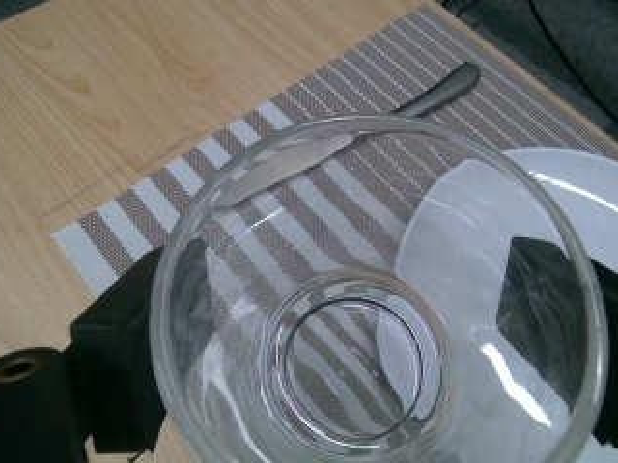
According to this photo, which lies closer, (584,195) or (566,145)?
(584,195)

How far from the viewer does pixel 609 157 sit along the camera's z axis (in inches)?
10.58

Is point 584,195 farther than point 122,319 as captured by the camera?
Yes

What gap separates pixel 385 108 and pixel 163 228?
15.9cm

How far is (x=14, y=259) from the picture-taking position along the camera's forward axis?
227 mm

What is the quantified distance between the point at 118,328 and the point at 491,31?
143.2cm

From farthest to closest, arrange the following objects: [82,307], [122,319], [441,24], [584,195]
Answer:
[441,24]
[584,195]
[82,307]
[122,319]

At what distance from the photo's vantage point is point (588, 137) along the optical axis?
10.79 inches

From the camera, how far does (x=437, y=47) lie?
299 millimetres

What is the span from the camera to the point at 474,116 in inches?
10.89

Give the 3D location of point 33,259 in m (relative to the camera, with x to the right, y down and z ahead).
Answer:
(-0.147, 0.015, 0.227)

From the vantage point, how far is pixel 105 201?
0.24 metres

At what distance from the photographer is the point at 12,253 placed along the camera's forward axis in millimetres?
228

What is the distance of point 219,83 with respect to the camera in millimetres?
279

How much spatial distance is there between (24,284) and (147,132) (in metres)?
0.11

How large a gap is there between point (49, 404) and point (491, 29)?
1.45m

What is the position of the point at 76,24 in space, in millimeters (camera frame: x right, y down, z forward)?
(-162, -145, 295)

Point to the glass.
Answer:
[375, 290]
